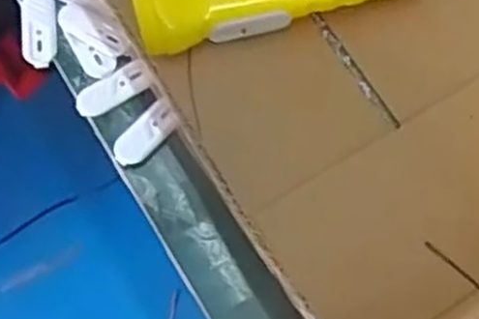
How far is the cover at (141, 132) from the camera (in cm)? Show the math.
Endpoints: (117, 163), (172, 108)
True size ≈ 4.5 cm
Apparent size = √((172 − 117)² + (163 − 108)²) = 78 px
Focal length ≈ 750 px
Depth = focal length × true size / apparent size = 750 × 4.5 / 78 = 43.3 cm
